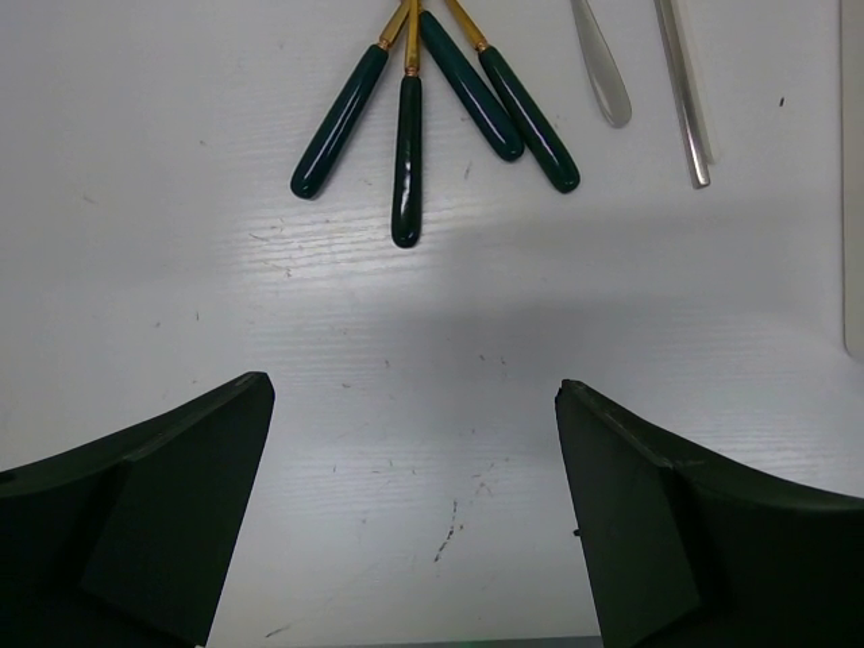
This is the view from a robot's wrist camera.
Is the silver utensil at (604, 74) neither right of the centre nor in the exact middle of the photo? no
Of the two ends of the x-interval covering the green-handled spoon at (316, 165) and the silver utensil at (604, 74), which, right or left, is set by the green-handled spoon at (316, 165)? left
